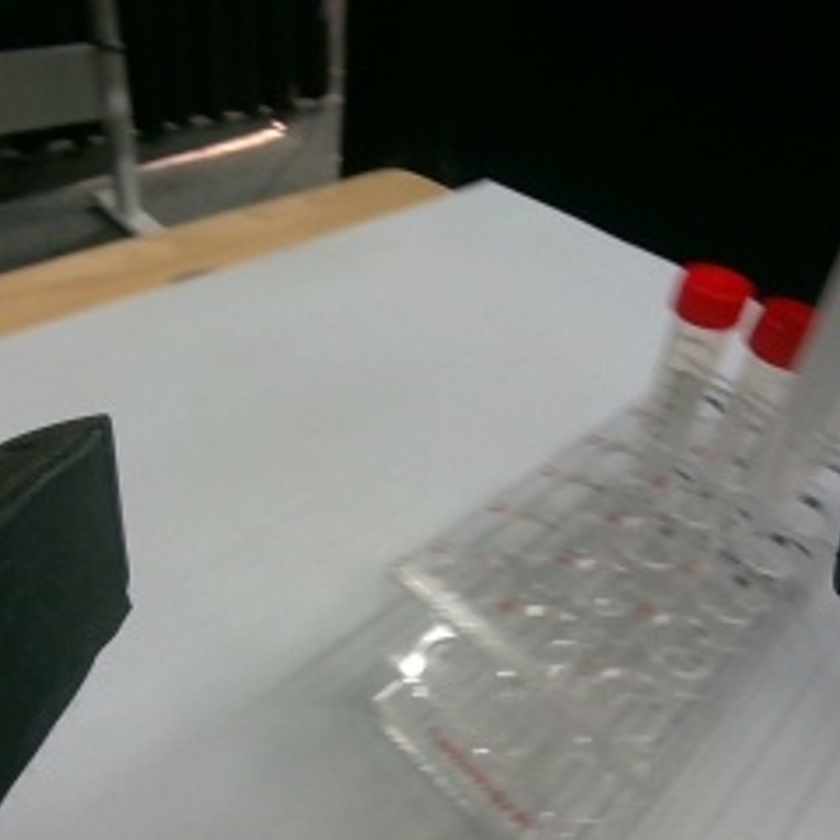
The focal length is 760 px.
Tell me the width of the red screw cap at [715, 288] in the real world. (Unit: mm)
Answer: Looks like 17 mm.
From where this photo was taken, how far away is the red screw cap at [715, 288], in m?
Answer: Depth: 0.215 m.
